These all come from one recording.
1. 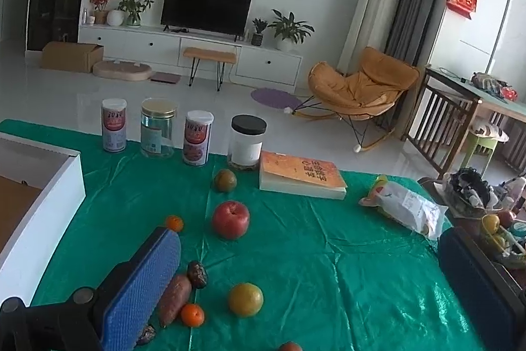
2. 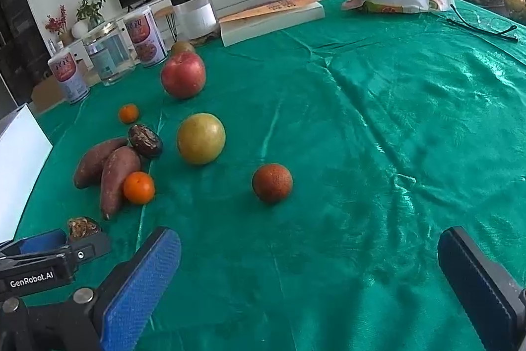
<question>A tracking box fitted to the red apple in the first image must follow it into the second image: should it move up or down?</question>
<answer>up</answer>
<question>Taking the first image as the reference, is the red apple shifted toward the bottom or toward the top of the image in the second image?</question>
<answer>toward the top</answer>
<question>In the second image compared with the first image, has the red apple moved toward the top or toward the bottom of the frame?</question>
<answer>toward the top</answer>
